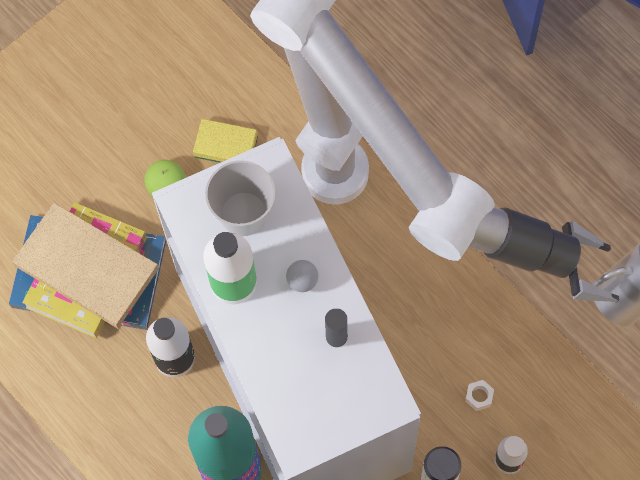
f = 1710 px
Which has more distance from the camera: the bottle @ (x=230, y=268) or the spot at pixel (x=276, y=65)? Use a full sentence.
Comparing the bottle @ (x=230, y=268) and the spot at pixel (x=276, y=65), the more distant object is the spot at pixel (x=276, y=65).

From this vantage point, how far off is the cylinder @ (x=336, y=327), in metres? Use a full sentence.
The depth at the cylinder @ (x=336, y=327) is 2.16 m.

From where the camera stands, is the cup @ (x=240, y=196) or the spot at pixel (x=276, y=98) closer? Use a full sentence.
Comparing the cup @ (x=240, y=196) with the spot at pixel (x=276, y=98), the nearer to the camera is the cup @ (x=240, y=196).

